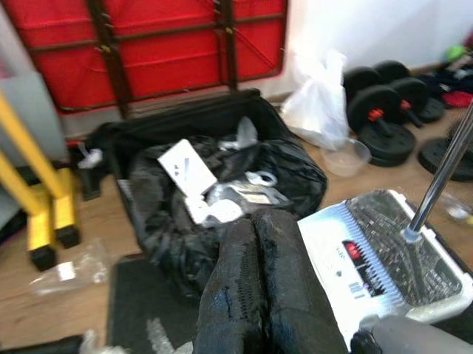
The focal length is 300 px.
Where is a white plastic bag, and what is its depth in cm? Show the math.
Location: (314, 114)
Opposite edges: (312, 55), (316, 144)
Apparent span = sqrt((316 - 312)^2 + (144 - 55)^2) = 89 px
Physical span ≈ 34.5 cm
Depth = focal length * physical span / apparent span = 300 * 34.5 / 89 = 116.3 cm
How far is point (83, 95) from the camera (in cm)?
102.6
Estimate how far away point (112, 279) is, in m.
0.83
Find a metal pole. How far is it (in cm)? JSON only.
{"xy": [459, 145], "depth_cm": 41.7}
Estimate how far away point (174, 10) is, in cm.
94.2
